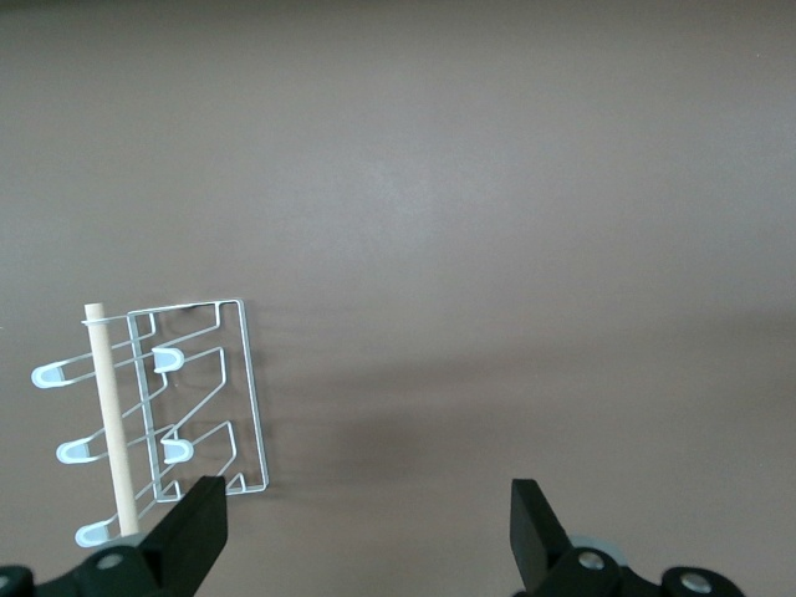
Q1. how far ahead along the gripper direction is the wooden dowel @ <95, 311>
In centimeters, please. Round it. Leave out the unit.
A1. 22

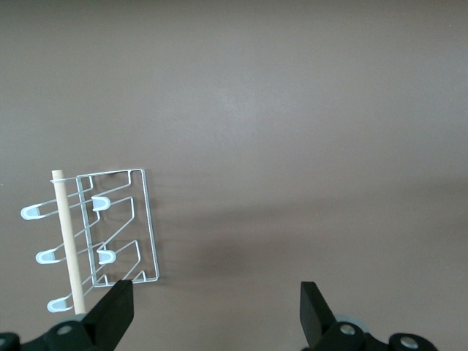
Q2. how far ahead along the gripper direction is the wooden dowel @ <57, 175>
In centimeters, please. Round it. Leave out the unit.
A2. 22

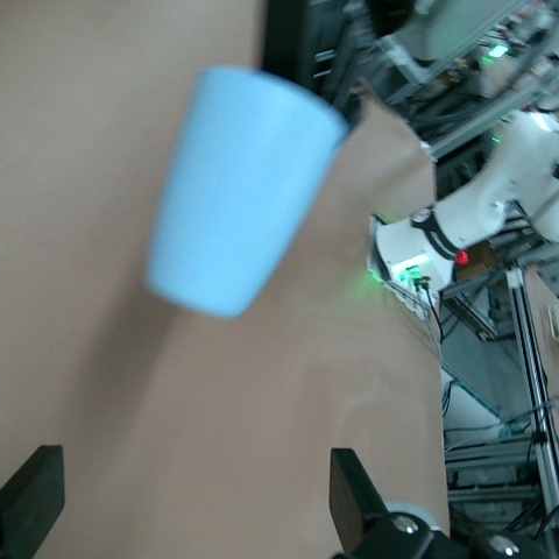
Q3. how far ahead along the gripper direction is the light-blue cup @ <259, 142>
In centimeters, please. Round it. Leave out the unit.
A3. 12

